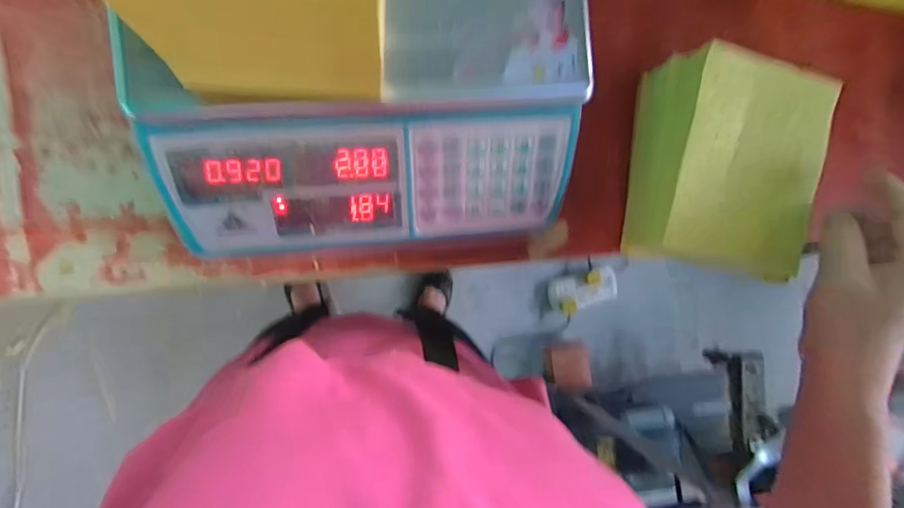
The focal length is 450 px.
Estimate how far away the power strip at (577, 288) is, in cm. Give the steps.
Edges: (548, 302), (616, 279)
True size ≈ 22.2 cm
Apparent size = √((616 − 548)² + (302 − 279)²) = 72 px
Distance = focal length × true size ÷ apparent size = 450 × 22.2 ÷ 72 = 138.8 cm
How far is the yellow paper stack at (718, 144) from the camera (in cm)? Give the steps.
Edges: (746, 48), (697, 262)
True size ≈ 18.1 cm
Apparent size = √((746 − 697)² + (262 − 48)²) = 220 px
Distance = focal length × true size ÷ apparent size = 450 × 18.1 ÷ 220 = 37.0 cm
